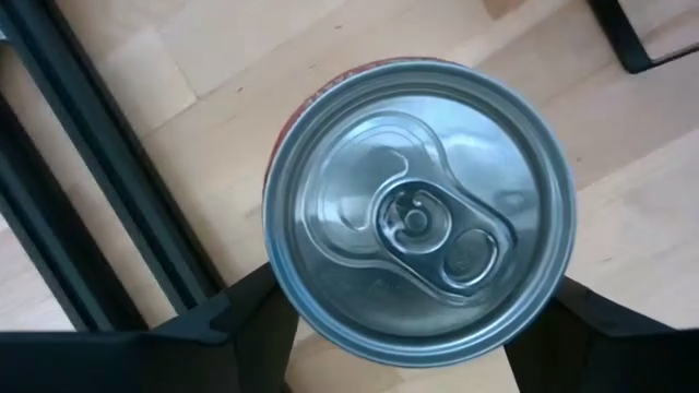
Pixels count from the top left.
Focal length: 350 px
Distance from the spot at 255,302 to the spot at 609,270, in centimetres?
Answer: approx. 19.6 cm
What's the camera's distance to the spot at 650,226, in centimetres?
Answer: approx. 18.3 cm
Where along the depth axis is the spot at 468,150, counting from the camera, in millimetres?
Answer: approx. 70 mm
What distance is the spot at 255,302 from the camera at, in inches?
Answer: approx. 2.8 in
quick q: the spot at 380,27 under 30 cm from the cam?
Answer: yes
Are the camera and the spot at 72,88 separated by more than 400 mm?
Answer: no
